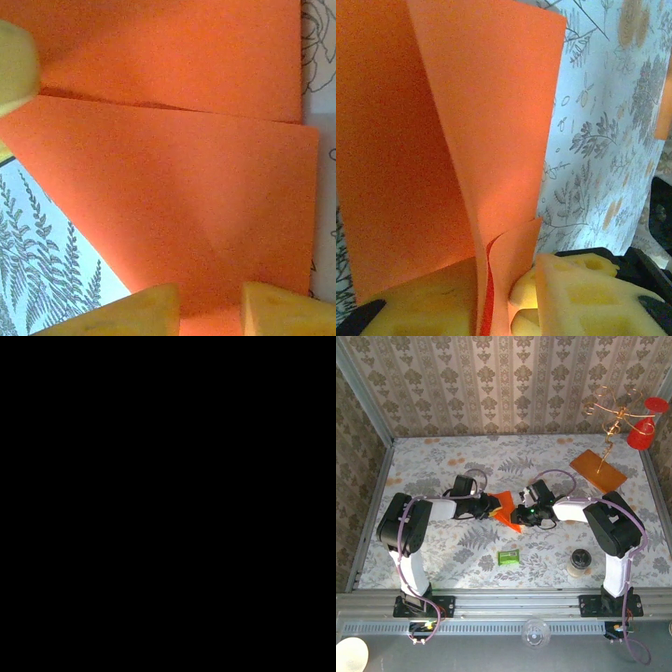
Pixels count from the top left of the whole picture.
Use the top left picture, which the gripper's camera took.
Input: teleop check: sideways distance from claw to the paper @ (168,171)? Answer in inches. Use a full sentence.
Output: The horizontal offset in the image from the tool tip to the paper @ (168,171) is 0.4 in left.
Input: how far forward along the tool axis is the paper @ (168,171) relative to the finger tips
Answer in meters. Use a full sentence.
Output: Ignoring sideways offset, the paper @ (168,171) is ahead of the fingertips along the gripper's axis by 0.015 m.
